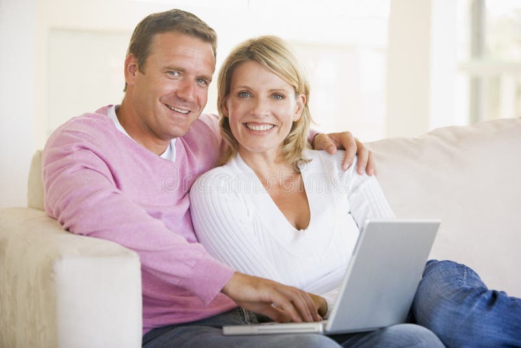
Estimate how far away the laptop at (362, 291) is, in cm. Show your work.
Endpoints: (224, 333), (439, 222)
Actual size ≈ 37.0 cm
Size in the image = √((439 − 224)² + (333 − 222)²) = 242 px
Focal length ≈ 1230 px
Distance from the camera = focal length × actual size ÷ size in the image = 1230 × 37.0 ÷ 242 = 188.1 cm
